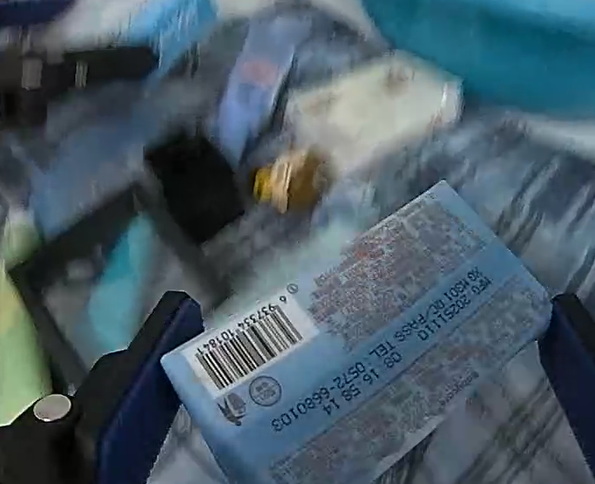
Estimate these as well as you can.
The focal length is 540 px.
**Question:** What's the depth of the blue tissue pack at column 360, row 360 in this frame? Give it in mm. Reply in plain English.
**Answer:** 96 millimetres.

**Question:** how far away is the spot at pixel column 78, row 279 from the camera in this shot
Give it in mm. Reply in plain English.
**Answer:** Somewhere near 208 millimetres.

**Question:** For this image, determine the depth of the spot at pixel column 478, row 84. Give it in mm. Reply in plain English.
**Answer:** Approximately 251 millimetres.

